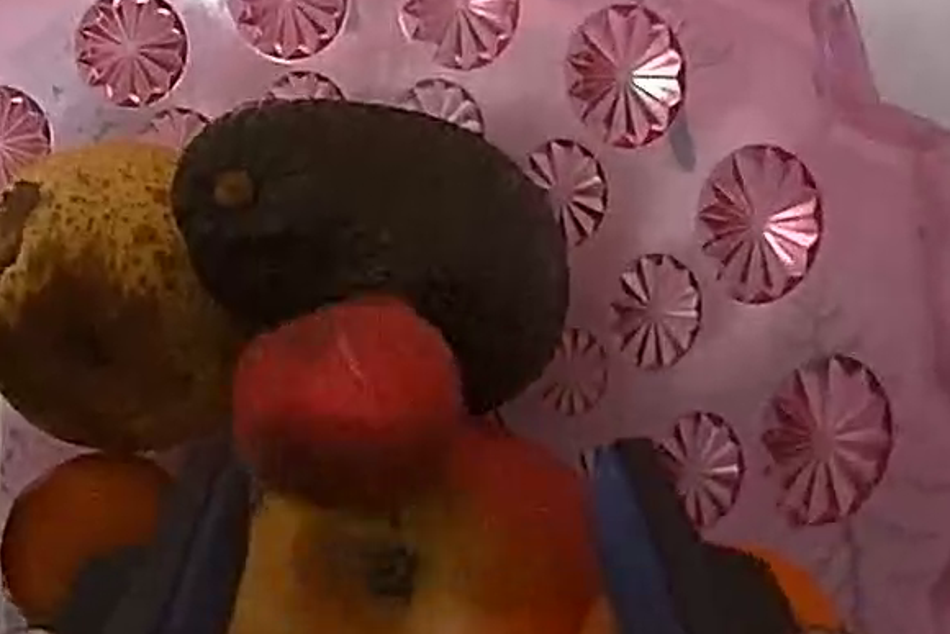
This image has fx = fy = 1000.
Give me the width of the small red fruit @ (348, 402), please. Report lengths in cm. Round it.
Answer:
Close to 4 cm.
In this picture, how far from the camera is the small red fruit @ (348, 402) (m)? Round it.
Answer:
0.15 m.
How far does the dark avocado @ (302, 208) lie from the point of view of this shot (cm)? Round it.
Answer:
Approximately 16 cm.
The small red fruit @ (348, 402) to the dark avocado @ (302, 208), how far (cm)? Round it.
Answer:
About 3 cm, straight-line.
